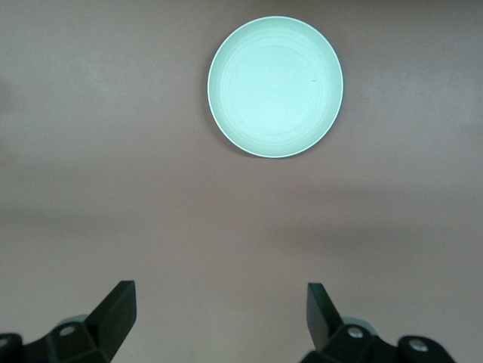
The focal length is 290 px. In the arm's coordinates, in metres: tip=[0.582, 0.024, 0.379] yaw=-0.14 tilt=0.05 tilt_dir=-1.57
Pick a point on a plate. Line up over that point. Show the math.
Plate: pixel (275, 83)
Spot straight below the gripper: (233, 180)
Offset right in the image: about 0.075 m
Offset up in the image: about 0.168 m
Image right, in the arm's axes = (cos(yaw), sin(yaw)) = (cos(-0.14), sin(-0.14)) = (0.990, -0.140)
Image up, in the arm's axes = (-sin(yaw), cos(yaw)) = (0.140, 0.990)
Move = offset right * image right + offset up * image up = 0.075 * (0.990, -0.140) + 0.168 * (0.140, 0.990) = (0.098, 0.156) m
New position = tip + move = (0.582, 0.024) + (0.098, 0.156) = (0.680, 0.180) m
Distance to move = sqrt(0.098^2 + 0.156^2) = 0.184 m
Already lined up (within 0.02 m)? 0.184 >= 0.02, so no
